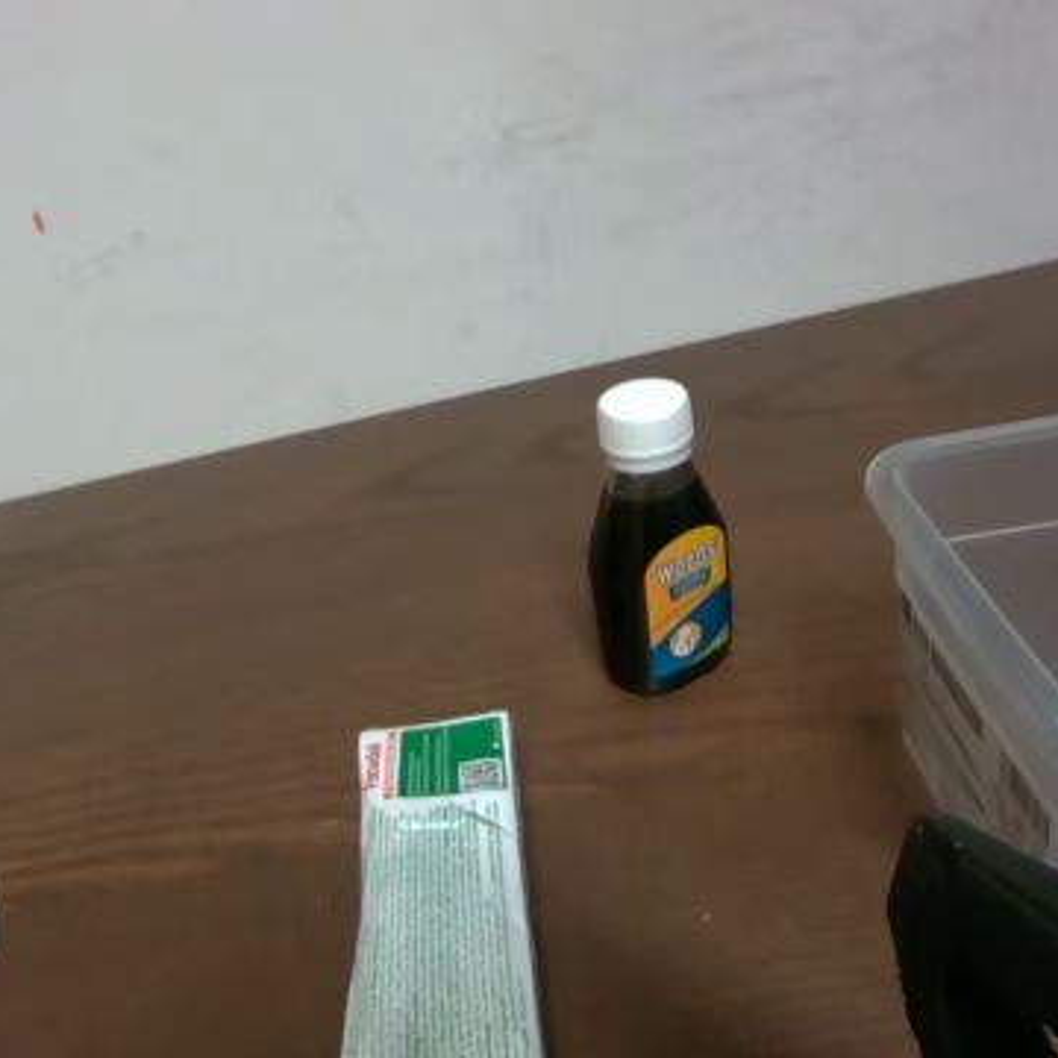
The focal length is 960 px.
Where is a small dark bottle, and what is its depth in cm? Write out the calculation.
Pixel: (659, 533)
Edges: (593, 540), (725, 533)
Size in the image = sqrt((725 - 593)^2 + (540 - 533)^2) = 132 px
True size: about 4.4 cm
Distance from the camera = focal length * true size / size in the image = 960 * 4.4 / 132 = 32.0 cm
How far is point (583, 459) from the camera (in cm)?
51.4
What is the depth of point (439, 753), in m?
0.306
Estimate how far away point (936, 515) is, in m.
0.273
